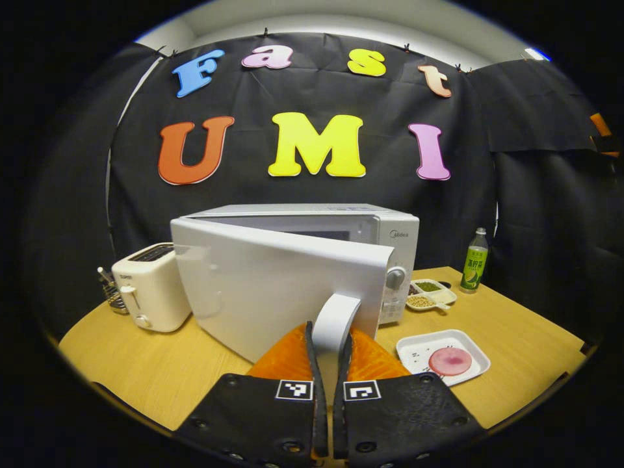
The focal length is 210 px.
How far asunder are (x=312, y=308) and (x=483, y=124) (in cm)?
131.9

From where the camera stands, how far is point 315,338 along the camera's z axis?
0.385ft

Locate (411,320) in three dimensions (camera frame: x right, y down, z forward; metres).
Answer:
(0.210, 0.213, 0.373)

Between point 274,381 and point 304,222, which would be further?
point 304,222

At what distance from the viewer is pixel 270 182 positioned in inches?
27.99

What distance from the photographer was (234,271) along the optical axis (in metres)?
0.194

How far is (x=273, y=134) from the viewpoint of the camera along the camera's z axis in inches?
27.10

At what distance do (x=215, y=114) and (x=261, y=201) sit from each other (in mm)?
464

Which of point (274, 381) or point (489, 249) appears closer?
point (274, 381)

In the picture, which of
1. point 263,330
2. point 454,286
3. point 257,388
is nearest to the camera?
point 257,388

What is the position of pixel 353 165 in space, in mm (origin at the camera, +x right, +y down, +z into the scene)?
(153, -295, 732)

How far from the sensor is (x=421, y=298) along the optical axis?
0.451 m

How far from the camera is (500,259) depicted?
74.2 centimetres

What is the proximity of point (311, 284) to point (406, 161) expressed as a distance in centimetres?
79.3

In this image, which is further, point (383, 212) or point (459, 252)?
point (459, 252)

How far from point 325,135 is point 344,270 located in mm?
732

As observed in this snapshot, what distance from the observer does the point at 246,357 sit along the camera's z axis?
0.259 meters

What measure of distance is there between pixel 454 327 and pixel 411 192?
0.612 m

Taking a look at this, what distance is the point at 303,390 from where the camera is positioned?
0.192 feet

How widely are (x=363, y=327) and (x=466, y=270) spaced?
0.510 metres

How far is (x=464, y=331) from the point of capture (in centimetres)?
29.7

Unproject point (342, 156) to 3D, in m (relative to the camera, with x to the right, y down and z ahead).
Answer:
(0.110, -0.332, 0.725)

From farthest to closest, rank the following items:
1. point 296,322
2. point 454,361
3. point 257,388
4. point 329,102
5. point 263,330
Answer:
point 329,102 → point 454,361 → point 263,330 → point 296,322 → point 257,388
